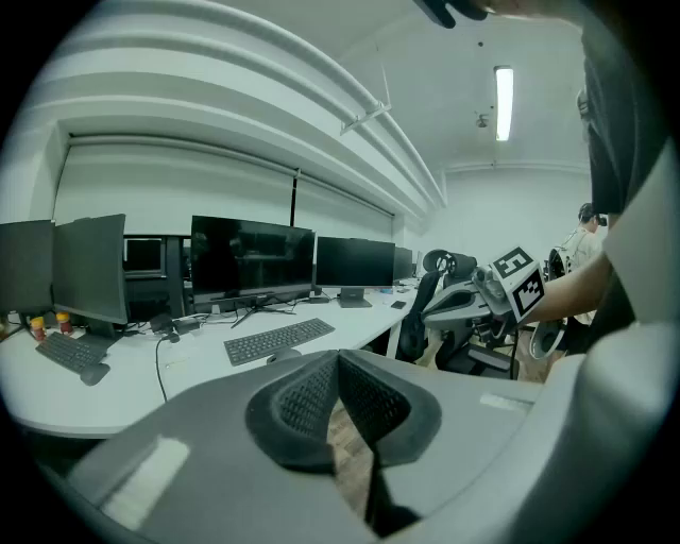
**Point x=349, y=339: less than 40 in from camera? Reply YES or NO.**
YES

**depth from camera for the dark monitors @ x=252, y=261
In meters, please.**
0.691 m

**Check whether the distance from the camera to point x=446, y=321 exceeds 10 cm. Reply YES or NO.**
YES

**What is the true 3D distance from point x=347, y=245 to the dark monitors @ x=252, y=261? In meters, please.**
0.579 m

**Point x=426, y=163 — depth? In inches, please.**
101.5 in

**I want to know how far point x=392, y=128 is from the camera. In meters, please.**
0.928 m

